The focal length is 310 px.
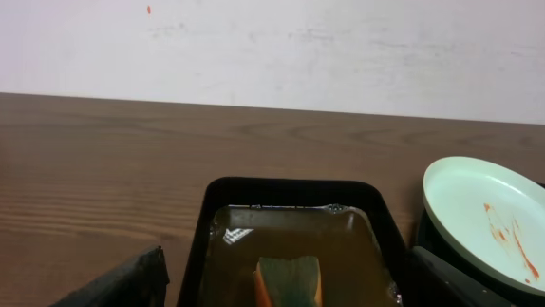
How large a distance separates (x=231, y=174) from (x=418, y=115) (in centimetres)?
42.0

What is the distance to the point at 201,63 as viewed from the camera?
1.850ft

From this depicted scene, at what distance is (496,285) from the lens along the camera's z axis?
10.70 inches

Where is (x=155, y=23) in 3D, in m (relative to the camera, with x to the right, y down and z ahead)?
(-0.199, -0.221, 0.530)

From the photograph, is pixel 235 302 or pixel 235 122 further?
pixel 235 122

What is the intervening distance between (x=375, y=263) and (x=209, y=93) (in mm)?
433

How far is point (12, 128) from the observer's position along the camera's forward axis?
1.591 ft

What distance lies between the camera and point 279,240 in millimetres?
312

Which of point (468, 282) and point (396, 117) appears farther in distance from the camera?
point (396, 117)

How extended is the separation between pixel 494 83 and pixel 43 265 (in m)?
0.746

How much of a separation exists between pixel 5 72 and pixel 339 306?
2.264 ft

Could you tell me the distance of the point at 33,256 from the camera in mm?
289

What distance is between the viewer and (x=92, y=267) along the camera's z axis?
0.925 ft

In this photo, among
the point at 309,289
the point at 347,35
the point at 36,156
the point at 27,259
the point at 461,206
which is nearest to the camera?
the point at 309,289

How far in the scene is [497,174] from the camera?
38.2cm

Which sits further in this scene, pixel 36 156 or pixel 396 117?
pixel 396 117

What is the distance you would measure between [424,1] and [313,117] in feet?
0.890

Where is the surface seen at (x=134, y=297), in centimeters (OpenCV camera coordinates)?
(-3.5, 3.7, 8.0)

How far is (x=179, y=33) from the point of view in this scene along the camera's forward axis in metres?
0.538

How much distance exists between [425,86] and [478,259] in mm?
401

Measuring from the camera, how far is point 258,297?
0.244 metres

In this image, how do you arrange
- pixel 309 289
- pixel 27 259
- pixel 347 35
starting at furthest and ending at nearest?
1. pixel 347 35
2. pixel 27 259
3. pixel 309 289

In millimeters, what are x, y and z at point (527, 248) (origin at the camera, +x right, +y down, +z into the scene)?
(264, 98, 305)
